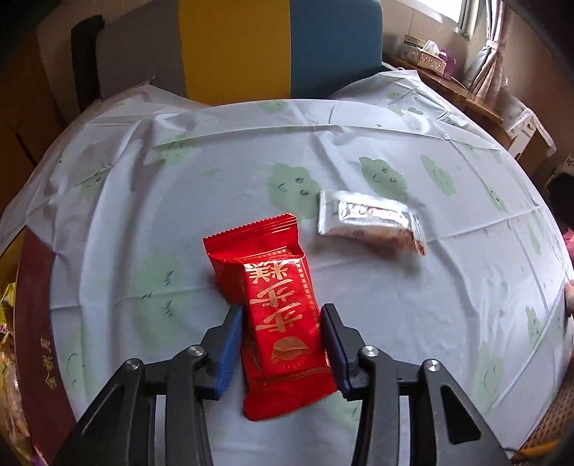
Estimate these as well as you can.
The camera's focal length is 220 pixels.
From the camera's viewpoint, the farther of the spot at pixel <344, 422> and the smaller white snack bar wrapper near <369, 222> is the smaller white snack bar wrapper near <369, 222>.
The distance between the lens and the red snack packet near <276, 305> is 11.0 centimetres.
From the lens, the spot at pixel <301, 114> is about 24.4 centimetres away.
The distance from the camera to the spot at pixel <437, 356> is 11.3 centimetres.
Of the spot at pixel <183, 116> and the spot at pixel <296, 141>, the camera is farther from the spot at pixel <183, 116>.
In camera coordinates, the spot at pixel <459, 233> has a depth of 16.7 centimetres.
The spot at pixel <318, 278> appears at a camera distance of 14.1 centimetres.
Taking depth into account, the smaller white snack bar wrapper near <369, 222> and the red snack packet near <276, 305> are 9.0 centimetres apart.
